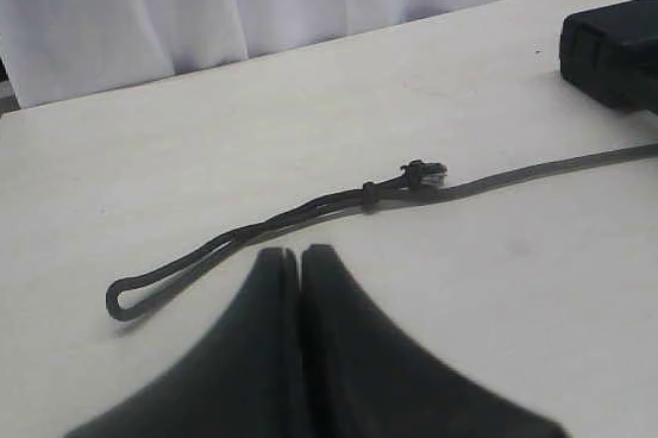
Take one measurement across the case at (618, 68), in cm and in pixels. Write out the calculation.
Actual size ≈ 9.2 cm
Opposite edges: (618, 4), (618, 110)
Apparent size = 110 - 4 = 106 px
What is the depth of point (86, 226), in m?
0.460
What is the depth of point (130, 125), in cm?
59.1
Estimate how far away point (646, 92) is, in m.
0.444
